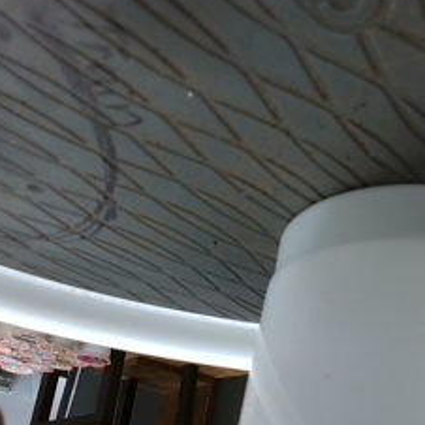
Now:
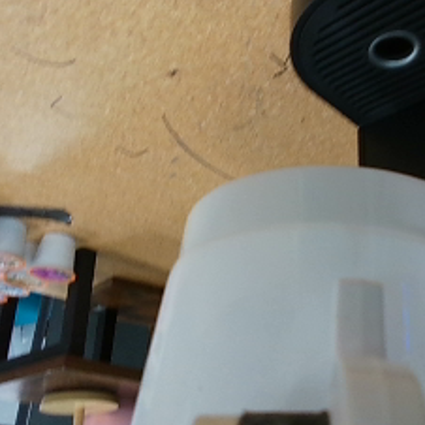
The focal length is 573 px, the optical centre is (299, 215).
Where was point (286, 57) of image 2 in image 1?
hidden
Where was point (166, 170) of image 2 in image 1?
hidden
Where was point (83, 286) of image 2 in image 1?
[116, 371]
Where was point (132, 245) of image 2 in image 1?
hidden
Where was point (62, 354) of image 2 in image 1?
[97, 424]
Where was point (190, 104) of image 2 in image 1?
hidden
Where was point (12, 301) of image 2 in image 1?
[56, 372]
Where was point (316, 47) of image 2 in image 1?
hidden
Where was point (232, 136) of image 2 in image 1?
hidden
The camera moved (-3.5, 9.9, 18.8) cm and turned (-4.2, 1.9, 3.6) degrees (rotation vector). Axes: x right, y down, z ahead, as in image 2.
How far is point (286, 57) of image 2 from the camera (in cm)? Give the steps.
Match in image 1: hidden, so can't triangulate
Depth by eye ~ 37.6 cm
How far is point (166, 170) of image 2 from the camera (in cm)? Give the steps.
Match in image 1: hidden, so can't triangulate
Depth by eye ~ 51.8 cm
